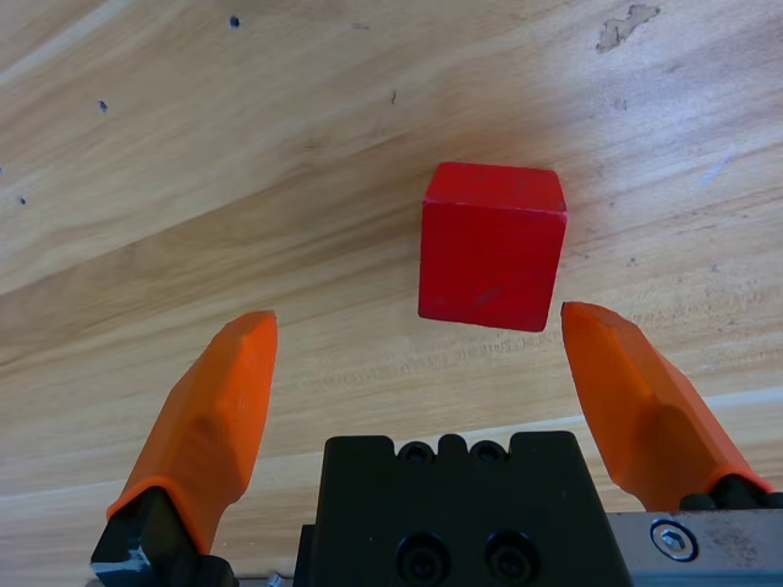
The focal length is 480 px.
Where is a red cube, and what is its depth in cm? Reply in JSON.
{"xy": [492, 247], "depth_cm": 13.6}
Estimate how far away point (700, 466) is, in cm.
8.3
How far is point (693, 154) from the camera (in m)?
0.150
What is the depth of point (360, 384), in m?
0.231
